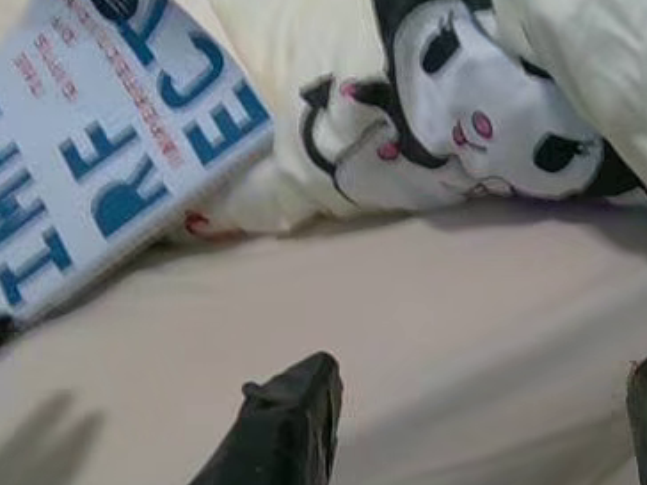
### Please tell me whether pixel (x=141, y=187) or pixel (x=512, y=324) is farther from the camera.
pixel (x=141, y=187)

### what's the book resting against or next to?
The book is next to a pale pillow with a cartoon character printed on it.

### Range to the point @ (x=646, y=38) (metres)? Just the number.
0.233

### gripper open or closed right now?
Open

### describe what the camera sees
A book with big blue letters on its cover lies beside a pale cartoon-print pillow on a light-coloured sheet, with dark gripper fingers at the bottom and right edges.

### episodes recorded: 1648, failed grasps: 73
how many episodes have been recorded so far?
1648 episodes have been recorded so far.

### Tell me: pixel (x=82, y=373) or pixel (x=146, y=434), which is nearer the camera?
pixel (x=146, y=434)

